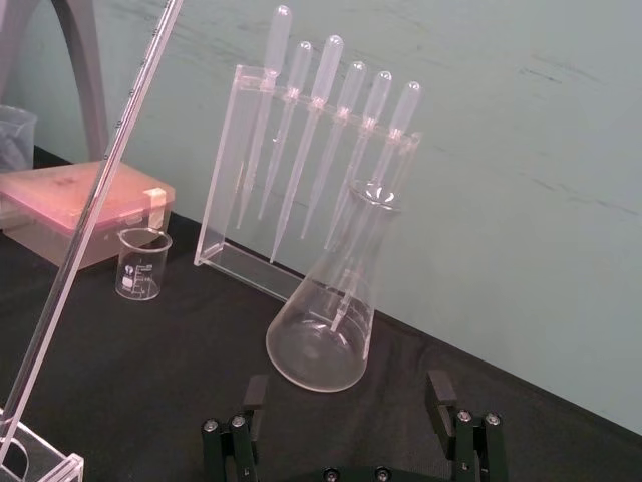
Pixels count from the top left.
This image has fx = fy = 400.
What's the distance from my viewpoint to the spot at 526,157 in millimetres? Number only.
560

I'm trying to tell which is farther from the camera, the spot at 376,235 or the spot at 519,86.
spot at 519,86

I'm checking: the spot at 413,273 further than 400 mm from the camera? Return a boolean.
true

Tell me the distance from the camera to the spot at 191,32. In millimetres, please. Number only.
664

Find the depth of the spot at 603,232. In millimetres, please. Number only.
560

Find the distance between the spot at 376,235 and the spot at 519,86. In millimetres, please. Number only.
418

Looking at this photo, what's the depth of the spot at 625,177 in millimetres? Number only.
531

